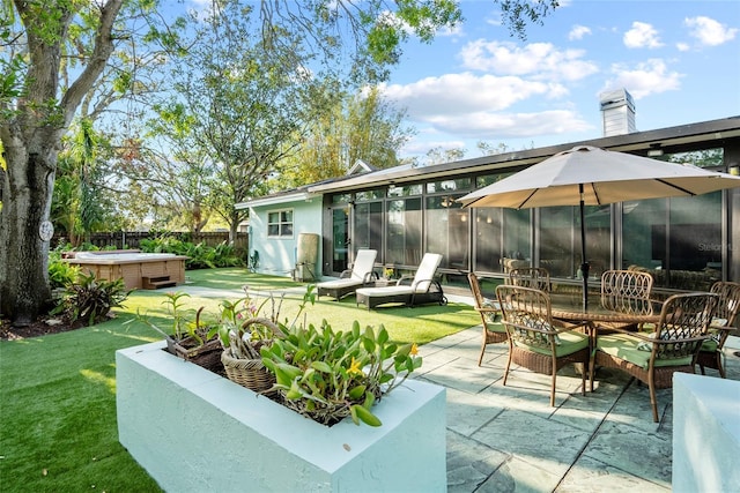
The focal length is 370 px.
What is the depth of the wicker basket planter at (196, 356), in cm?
220.9
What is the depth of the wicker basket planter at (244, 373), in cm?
173.3
